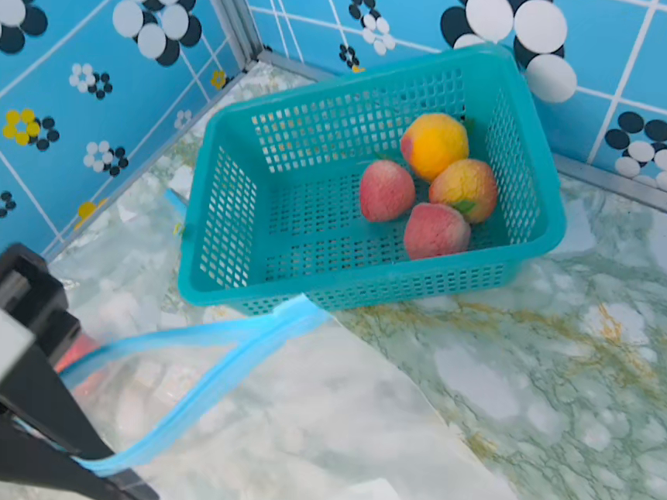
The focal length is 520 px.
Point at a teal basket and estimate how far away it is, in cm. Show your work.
Position in the image: (369, 292)
Opposite edges: (187, 213), (553, 157)
Apparent size = √((553 − 187)² + (213 − 157)²) = 370 px
Physical size ≈ 34.8 cm
Distance = focal length × physical size ÷ apparent size = 520 × 34.8 ÷ 370 = 48.9 cm
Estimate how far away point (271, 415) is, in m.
0.50
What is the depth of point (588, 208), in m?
0.54
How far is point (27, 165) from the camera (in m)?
0.72
